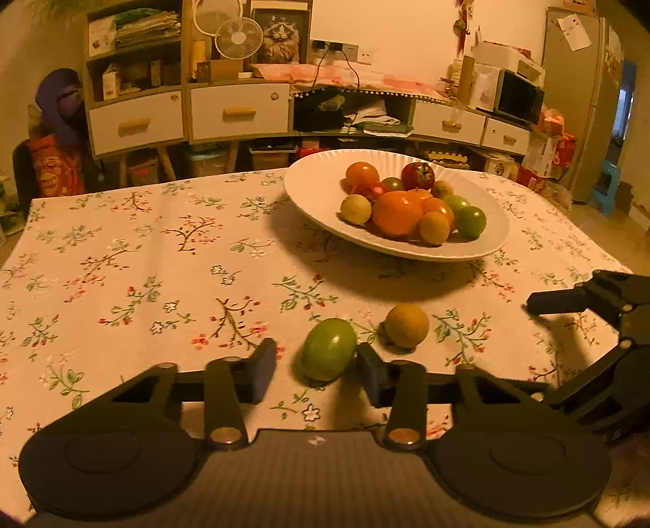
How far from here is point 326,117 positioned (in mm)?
1059

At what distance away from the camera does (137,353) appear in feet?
0.504

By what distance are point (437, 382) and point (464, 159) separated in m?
1.662

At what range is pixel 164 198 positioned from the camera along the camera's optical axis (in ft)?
0.962

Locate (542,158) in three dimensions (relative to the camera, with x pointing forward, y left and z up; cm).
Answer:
(136.4, -139.1, 73.5)

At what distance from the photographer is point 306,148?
1.157 meters

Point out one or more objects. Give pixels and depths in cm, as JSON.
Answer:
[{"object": "plate", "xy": [317, 190], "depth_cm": 27.4}, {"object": "tabletop", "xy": [122, 264], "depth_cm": 21.0}]

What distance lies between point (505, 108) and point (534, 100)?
285 millimetres

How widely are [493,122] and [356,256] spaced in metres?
1.596

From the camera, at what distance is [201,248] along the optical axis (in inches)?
9.27

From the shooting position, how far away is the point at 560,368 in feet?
0.520

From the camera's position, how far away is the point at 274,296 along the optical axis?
200mm

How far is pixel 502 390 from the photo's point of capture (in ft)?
0.242

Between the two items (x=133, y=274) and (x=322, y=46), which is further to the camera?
(x=322, y=46)

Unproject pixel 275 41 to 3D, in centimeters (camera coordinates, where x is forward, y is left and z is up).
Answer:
(100.4, 17.3, 102.1)

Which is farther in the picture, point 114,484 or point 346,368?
point 346,368

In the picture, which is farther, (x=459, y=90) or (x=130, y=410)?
(x=459, y=90)

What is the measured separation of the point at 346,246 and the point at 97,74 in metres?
1.181
